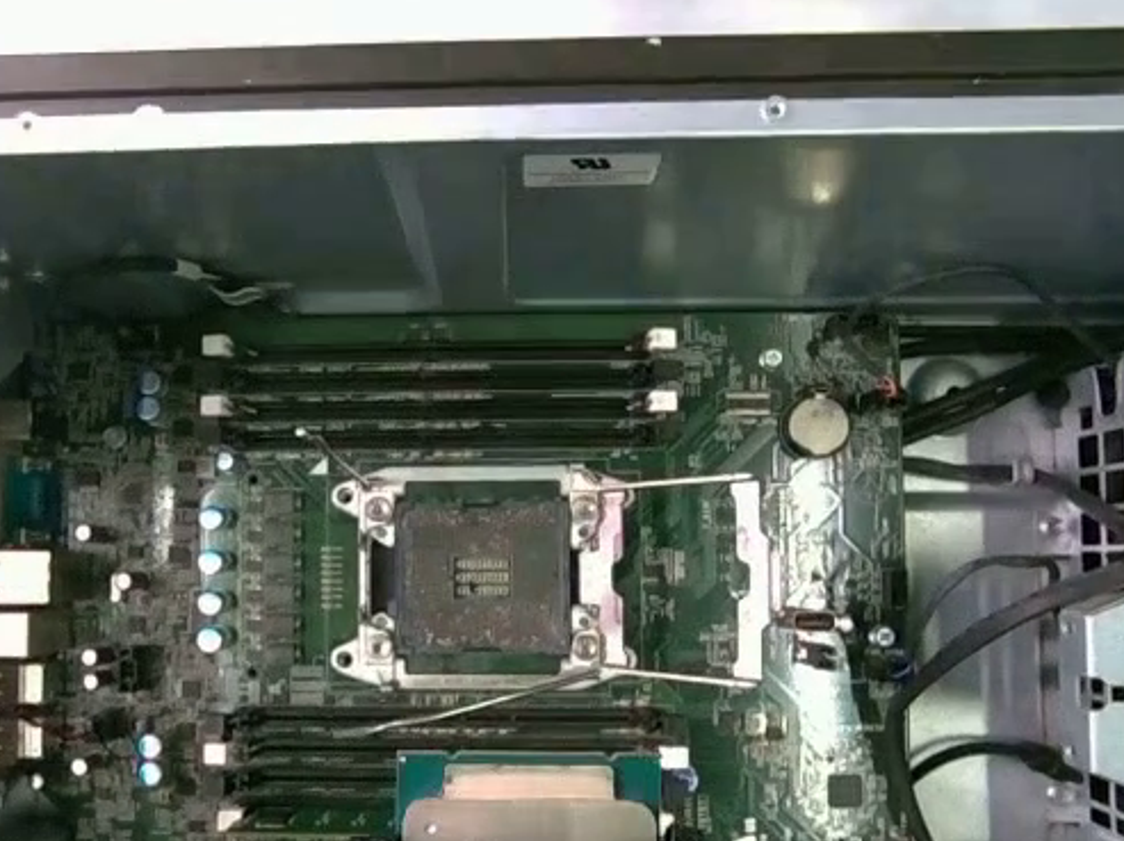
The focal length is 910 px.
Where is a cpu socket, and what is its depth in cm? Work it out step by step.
Location: (486, 564)
Endpoints: (359, 577), (609, 577)
Span in the image = 609 - 359 = 250 px
Real span ≈ 8.4 cm
Depth = focal length × real span / span in the image = 910 × 8.4 / 250 = 30.6 cm
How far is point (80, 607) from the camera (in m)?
0.31
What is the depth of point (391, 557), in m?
0.31
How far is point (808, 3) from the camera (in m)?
0.16
